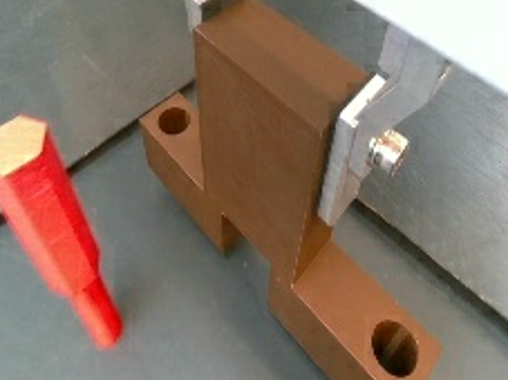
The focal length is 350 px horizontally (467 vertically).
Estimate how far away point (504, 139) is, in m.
0.187
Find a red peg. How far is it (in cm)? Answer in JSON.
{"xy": [19, 164], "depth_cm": 10.9}
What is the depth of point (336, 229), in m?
0.224
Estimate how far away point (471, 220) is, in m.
0.192
